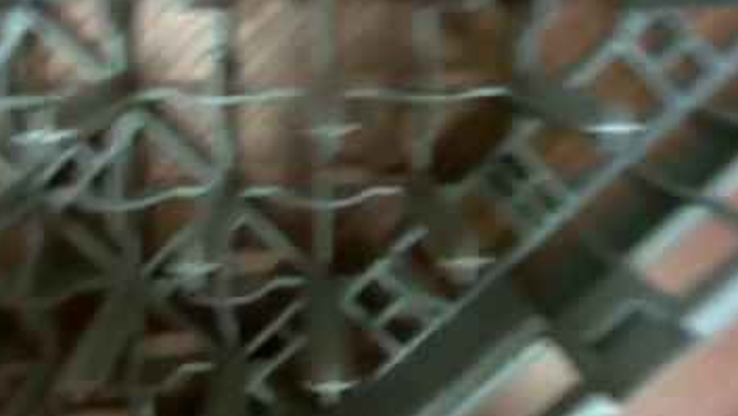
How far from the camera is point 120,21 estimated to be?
23.9 centimetres

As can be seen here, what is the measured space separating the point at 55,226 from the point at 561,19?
0.681 ft

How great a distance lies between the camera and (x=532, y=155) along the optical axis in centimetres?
26.3

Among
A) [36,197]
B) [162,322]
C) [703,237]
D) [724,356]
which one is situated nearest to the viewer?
[703,237]

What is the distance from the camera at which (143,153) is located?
253 millimetres

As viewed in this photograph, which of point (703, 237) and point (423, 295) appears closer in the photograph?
point (703, 237)

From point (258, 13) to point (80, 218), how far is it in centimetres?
10.6

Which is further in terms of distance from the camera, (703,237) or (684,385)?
(684,385)

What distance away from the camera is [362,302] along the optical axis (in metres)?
0.274

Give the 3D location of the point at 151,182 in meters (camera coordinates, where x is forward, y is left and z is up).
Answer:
(0.257, 0.085, 0.010)

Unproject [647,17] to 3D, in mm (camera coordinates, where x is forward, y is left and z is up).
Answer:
(255, -100, 69)

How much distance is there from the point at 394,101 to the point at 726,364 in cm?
19.7

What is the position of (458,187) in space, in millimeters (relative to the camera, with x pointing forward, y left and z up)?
(265, -34, 8)

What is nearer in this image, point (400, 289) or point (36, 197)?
point (36, 197)

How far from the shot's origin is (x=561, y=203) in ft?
0.881

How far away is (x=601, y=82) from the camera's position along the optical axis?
266 millimetres

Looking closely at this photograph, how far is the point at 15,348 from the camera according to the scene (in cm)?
26.3

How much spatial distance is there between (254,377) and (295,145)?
97 millimetres

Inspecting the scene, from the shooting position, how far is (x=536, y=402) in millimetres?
214

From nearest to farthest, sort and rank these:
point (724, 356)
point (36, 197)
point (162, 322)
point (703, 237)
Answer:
point (703, 237)
point (36, 197)
point (162, 322)
point (724, 356)

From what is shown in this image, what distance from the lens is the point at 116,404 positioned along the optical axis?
28.2 centimetres

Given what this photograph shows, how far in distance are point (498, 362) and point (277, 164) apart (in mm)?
108
